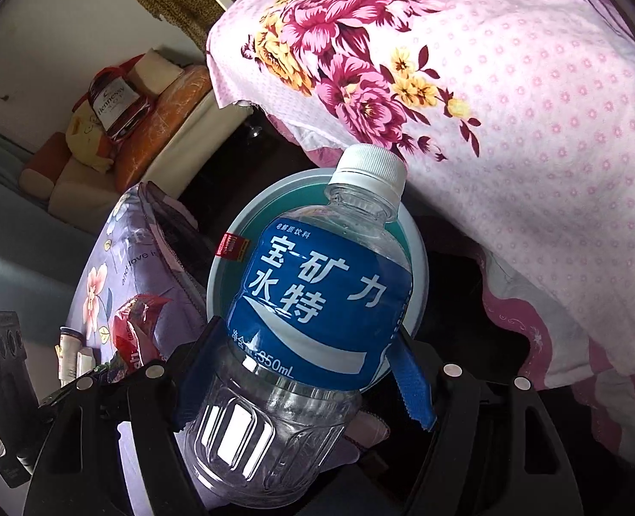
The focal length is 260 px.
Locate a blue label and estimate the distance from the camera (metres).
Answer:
[309, 318], 0.076 metres

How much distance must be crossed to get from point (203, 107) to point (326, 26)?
87.7 cm

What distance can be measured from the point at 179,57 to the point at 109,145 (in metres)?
0.693

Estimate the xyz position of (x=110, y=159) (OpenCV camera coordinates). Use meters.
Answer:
(-1.039, -0.491, 0.947)

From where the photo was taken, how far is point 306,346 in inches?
2.98

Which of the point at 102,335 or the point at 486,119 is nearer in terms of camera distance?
the point at 486,119

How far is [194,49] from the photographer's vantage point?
1.030 m

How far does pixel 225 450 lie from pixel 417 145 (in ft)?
0.872

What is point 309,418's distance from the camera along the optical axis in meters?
0.076

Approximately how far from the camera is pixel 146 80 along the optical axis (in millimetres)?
888

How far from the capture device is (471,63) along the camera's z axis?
0.348 ft

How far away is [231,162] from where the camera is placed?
114.3 cm

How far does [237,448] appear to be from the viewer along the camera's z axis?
0.072m

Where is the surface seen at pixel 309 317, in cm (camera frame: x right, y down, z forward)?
(-0.2, 1.8, 7.6)

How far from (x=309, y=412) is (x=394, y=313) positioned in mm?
45

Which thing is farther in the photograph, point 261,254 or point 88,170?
point 88,170

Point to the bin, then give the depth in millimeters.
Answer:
(223, 276), 298 millimeters

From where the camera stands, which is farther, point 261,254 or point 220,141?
point 220,141

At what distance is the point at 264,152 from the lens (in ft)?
3.541
